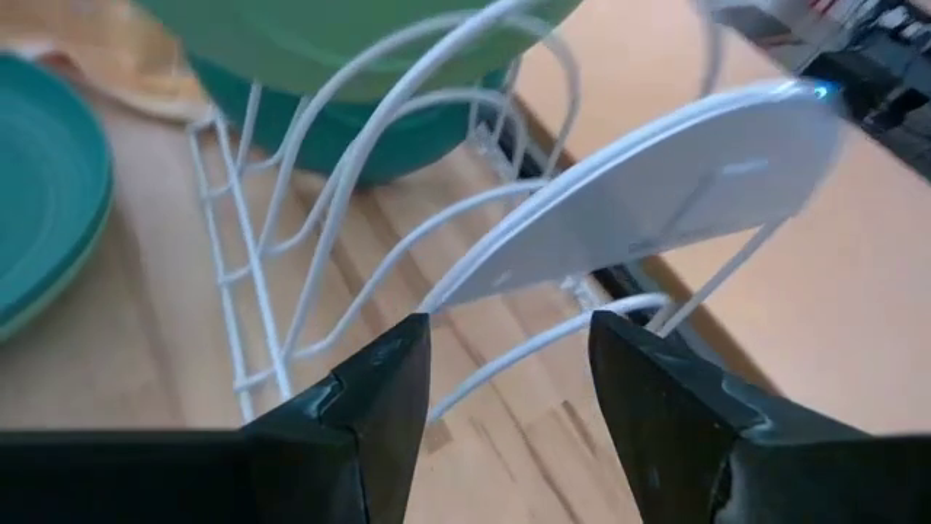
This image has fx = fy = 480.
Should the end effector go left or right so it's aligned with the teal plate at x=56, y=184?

left

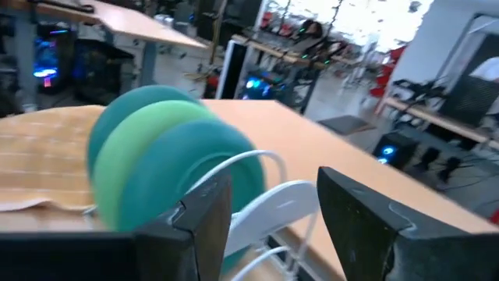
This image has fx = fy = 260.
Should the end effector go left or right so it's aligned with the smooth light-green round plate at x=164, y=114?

left

